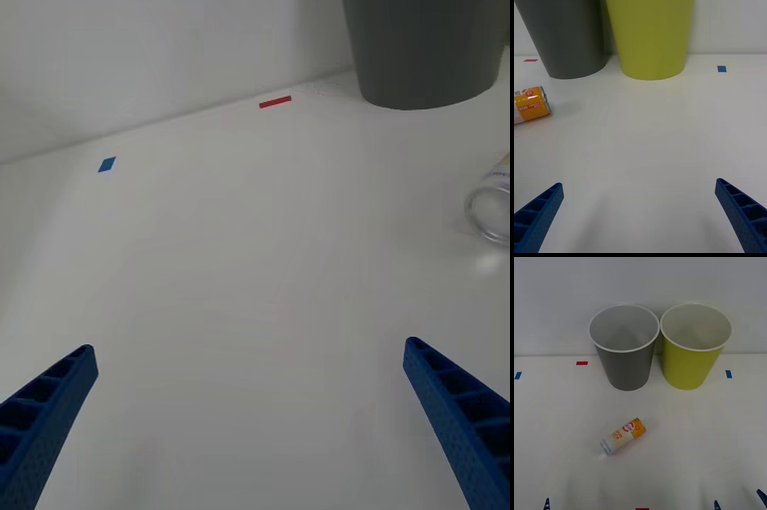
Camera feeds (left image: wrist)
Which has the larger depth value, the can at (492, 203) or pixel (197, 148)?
It would be pixel (197, 148).

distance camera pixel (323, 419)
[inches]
It's roughly 9.1 inches from the lens.

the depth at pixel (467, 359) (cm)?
About 23.3 centimeters from the camera.

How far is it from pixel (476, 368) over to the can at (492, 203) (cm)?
The distance is about 11.2 centimeters.

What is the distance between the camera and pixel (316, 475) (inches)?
It's 8.3 inches away.

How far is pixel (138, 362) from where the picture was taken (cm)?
Somewhere near 29.2 centimeters.

